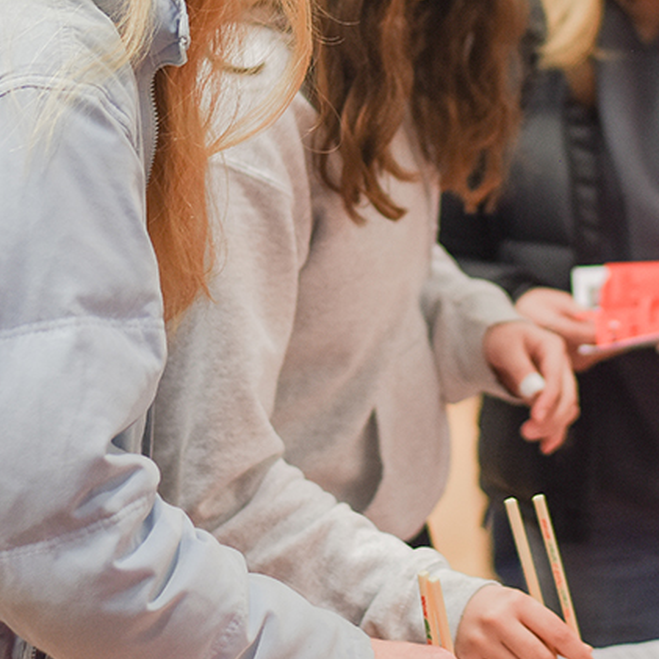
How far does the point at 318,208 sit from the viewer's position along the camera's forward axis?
177cm

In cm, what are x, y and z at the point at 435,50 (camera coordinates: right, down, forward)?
(12, -31, 199)

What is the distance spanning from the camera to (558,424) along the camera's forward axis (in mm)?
2032

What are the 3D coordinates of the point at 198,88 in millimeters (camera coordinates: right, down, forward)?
(-101, -185, 1395)

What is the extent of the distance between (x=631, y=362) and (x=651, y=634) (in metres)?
0.34

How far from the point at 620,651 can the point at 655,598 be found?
0.23 metres

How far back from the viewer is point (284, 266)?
165 centimetres

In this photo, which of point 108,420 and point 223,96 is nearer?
point 108,420

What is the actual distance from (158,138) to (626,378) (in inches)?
42.3

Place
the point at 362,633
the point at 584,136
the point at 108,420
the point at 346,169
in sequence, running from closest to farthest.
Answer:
the point at 108,420
the point at 362,633
the point at 346,169
the point at 584,136

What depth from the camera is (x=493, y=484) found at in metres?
2.44

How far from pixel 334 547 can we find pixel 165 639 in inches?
13.3

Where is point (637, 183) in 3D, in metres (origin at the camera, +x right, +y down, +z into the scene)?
(0.39, -0.19, 2.30)

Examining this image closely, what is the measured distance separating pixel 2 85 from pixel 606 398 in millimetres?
1274

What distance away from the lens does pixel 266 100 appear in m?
1.53

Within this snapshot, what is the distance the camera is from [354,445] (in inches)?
72.5

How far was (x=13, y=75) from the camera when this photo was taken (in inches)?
47.9

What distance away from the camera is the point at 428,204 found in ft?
6.42

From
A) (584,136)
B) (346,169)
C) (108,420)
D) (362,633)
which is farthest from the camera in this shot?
(584,136)

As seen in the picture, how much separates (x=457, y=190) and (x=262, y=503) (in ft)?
1.97

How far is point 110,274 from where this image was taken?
1.22m

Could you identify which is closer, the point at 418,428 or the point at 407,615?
the point at 407,615

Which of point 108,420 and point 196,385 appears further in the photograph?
point 196,385
